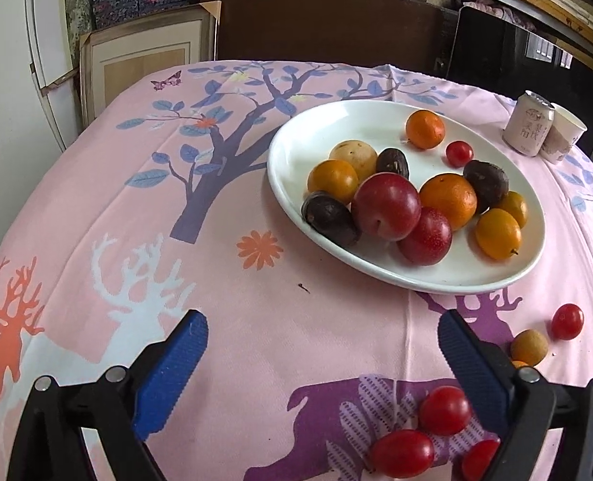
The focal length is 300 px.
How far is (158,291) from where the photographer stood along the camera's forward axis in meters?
0.183

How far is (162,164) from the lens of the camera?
0.269 metres

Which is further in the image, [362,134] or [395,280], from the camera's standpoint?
[362,134]

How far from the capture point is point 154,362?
7.8 centimetres

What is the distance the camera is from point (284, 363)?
0.159 metres

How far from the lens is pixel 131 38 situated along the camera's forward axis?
2.654 feet

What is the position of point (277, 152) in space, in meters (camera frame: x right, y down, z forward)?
(-0.016, -0.071, 0.230)

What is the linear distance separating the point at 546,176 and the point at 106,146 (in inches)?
22.91

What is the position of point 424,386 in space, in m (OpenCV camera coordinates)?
(0.074, 0.088, 0.148)

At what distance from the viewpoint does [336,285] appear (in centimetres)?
19.1

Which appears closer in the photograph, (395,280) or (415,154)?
(395,280)

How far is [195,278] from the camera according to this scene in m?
0.192

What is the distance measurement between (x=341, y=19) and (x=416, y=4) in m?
0.285

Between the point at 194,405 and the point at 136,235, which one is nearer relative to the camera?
the point at 194,405

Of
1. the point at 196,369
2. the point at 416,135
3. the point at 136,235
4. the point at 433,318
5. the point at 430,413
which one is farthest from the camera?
the point at 416,135

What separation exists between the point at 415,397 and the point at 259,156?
0.243 meters

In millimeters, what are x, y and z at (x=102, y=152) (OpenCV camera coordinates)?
(-231, -100, 281)

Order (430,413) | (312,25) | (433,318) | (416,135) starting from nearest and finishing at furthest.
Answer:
(430,413) < (433,318) < (416,135) < (312,25)

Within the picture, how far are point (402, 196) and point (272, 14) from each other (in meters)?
1.035

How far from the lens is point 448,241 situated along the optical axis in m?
0.173

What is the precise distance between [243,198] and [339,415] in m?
0.178

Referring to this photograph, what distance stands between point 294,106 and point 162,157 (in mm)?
181

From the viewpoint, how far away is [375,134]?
0.994 ft
